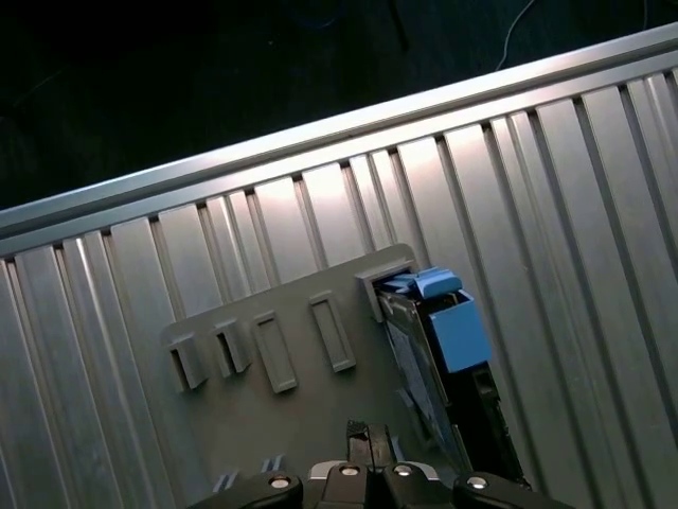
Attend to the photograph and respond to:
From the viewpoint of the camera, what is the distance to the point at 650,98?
0.341m

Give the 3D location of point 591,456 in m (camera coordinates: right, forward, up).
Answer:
(0.203, 0.333, -0.158)

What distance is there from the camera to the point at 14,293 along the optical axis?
0.327 metres

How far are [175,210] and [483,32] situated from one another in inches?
45.45

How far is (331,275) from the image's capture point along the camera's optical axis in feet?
1.070

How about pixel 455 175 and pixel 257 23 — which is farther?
pixel 257 23

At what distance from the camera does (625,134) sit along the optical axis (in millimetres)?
340

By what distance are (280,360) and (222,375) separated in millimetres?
47

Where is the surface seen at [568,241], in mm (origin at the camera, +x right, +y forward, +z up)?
(185, 337, 15)

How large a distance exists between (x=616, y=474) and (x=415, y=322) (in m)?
0.279

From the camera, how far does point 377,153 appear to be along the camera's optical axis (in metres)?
0.336

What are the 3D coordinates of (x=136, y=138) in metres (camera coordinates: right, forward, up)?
(-0.564, 1.155, 0.336)

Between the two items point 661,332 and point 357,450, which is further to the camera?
point 661,332

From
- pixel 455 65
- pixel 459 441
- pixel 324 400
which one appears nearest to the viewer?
pixel 459 441

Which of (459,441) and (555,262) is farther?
(555,262)

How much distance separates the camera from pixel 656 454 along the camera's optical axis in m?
0.334

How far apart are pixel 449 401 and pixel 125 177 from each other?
11.54 inches

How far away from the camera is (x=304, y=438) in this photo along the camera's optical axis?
32.2 centimetres

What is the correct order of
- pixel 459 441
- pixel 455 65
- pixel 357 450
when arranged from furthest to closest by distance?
pixel 455 65 > pixel 459 441 > pixel 357 450

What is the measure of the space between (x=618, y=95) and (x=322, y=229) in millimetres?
266

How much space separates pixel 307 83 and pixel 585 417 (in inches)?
41.98

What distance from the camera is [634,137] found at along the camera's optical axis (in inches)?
13.41

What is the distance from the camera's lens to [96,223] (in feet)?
1.083
